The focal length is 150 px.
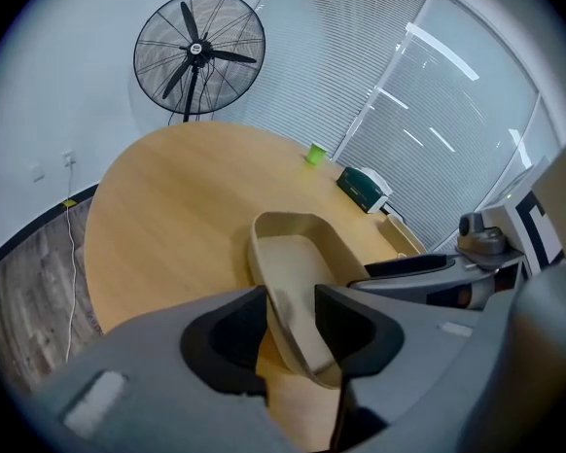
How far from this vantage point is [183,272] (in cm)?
11.6

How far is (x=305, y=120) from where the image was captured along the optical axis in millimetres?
801

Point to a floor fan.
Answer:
[199, 54]

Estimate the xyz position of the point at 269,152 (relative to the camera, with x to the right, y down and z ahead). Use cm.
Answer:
(-4.3, -23.4, 42.9)

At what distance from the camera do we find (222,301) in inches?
2.75

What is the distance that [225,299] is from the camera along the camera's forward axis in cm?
7.3

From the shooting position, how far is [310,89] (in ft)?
2.246

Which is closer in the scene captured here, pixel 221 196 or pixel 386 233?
pixel 221 196

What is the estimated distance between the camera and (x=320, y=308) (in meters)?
0.093

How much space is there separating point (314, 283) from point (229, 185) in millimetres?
194

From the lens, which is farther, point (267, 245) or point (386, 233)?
point (386, 233)

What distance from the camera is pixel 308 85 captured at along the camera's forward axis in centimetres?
67.1

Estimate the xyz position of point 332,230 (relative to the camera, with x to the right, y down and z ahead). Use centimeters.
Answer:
(5.5, 0.5, 16.0)

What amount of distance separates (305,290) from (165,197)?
0.198m

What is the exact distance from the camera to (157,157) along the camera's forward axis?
19.6cm

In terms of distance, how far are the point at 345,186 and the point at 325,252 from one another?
0.378 metres

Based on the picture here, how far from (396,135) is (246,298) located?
3.475 feet
